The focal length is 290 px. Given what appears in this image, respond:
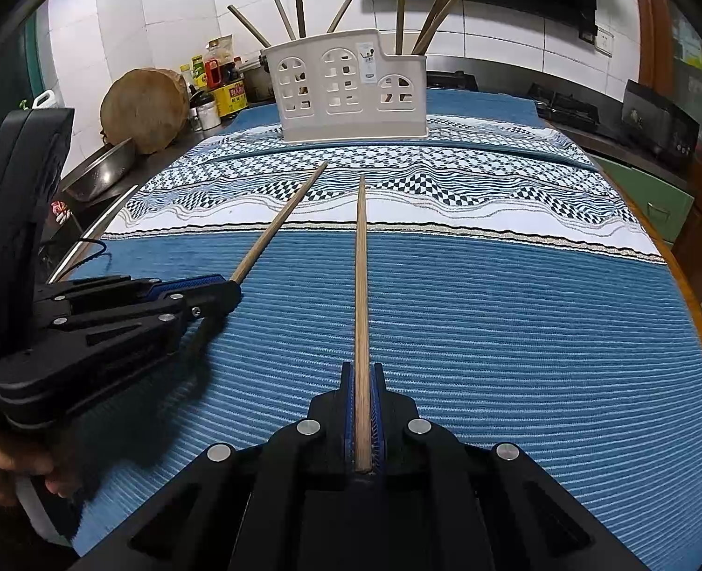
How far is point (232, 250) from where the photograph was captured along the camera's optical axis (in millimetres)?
210

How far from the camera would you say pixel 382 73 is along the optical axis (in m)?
0.258

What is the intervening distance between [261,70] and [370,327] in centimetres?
101.6

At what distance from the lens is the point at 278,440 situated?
0.070 m

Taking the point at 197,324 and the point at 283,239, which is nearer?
the point at 197,324

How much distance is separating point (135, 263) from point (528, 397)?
330mm

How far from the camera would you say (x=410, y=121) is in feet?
0.973

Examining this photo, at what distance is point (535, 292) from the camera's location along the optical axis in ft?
0.485

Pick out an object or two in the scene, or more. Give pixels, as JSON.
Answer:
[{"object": "wall tiles", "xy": [498, 43]}]

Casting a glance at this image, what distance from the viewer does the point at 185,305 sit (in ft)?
0.383

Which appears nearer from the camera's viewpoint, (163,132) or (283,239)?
(283,239)

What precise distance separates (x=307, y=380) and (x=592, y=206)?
11.79 inches

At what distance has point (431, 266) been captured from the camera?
17.2cm

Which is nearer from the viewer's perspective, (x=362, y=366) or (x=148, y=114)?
(x=362, y=366)

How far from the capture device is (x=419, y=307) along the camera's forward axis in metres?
0.152

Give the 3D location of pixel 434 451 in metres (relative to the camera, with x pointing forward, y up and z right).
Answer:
(0.064, -0.043, 0.022)

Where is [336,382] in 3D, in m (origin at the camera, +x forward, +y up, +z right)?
(0.129, -0.045, -0.007)

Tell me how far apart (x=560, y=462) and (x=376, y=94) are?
0.362 meters
